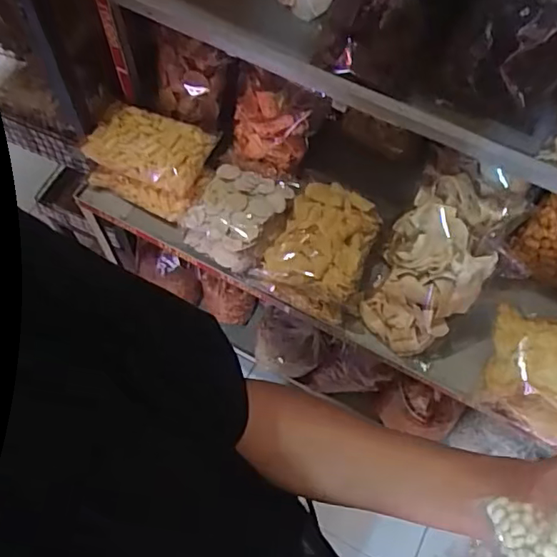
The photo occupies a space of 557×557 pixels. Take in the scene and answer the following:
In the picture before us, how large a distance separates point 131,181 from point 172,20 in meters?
0.310

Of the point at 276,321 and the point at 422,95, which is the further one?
the point at 276,321

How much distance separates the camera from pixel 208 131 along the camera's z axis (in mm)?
1058

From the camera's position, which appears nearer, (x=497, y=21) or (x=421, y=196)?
(x=497, y=21)

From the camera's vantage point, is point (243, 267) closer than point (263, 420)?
No

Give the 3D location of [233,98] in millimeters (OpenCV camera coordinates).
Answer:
(-82, -323, 999)

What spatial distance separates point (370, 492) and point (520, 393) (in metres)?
0.542

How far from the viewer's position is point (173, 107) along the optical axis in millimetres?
1042

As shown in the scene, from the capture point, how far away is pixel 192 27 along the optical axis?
2.753 ft

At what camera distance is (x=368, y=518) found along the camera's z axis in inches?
55.33

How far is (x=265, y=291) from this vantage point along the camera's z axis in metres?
0.992

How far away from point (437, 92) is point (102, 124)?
1.971ft

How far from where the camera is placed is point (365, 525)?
140.1 centimetres

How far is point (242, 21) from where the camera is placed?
887 mm

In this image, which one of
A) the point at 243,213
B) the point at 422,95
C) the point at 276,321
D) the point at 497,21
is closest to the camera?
the point at 497,21

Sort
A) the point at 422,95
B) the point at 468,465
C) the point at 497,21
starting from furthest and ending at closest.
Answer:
the point at 422,95 → the point at 497,21 → the point at 468,465

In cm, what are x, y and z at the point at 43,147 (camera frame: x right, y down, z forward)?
(-48.2, -26.9, 113.8)

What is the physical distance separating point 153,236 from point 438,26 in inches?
23.59

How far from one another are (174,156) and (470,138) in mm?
517

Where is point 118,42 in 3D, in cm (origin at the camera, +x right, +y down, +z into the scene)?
(-27.2, -40.3, 94.8)

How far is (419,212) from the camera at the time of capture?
92.1 centimetres

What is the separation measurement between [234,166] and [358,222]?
26.1cm

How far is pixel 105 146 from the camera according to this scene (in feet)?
3.355
